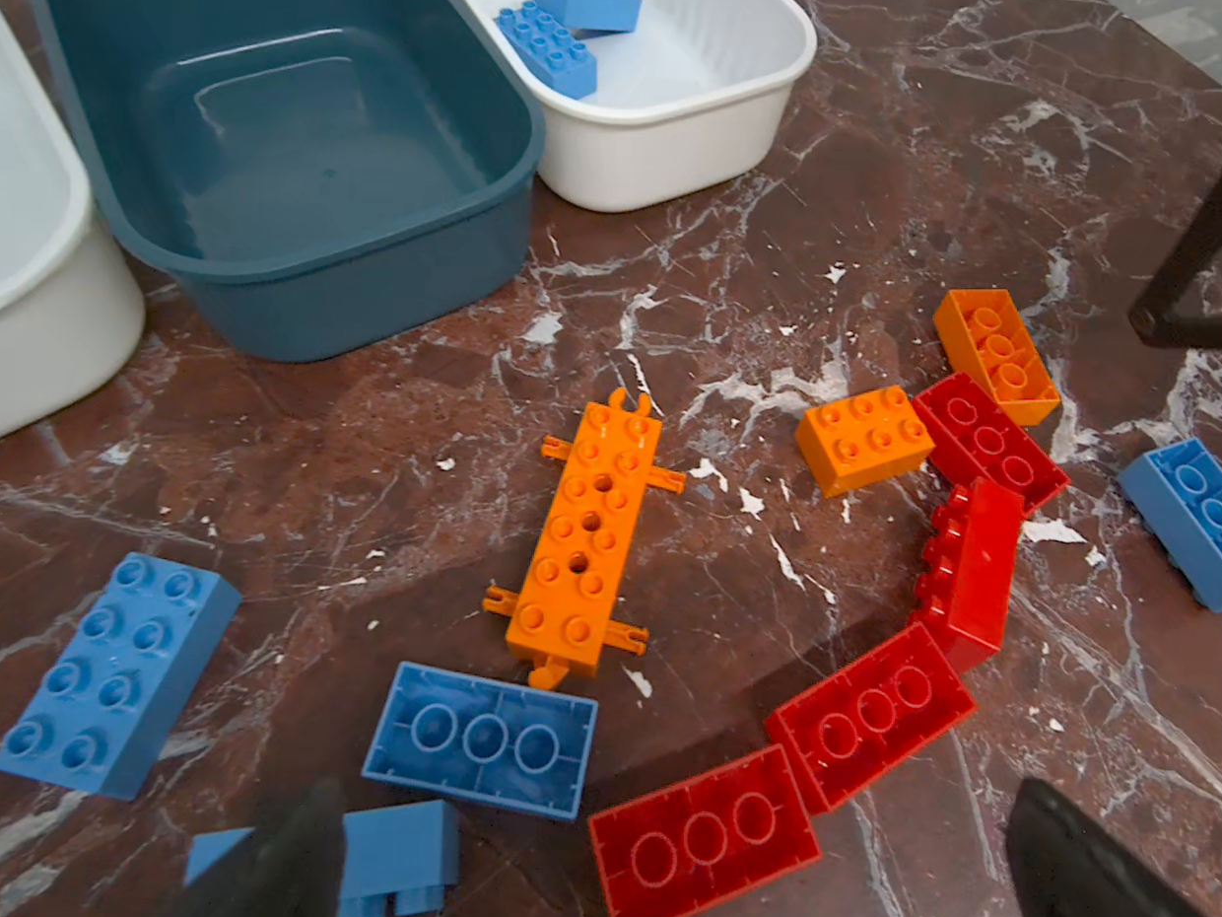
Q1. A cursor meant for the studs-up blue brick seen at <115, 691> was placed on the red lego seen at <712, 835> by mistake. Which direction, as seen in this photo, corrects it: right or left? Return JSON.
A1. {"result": "left"}

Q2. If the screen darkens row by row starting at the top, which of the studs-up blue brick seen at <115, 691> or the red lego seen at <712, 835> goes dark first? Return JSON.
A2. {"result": "the studs-up blue brick"}

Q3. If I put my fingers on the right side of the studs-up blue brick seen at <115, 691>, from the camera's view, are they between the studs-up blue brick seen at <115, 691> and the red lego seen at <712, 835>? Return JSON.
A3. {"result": "yes"}

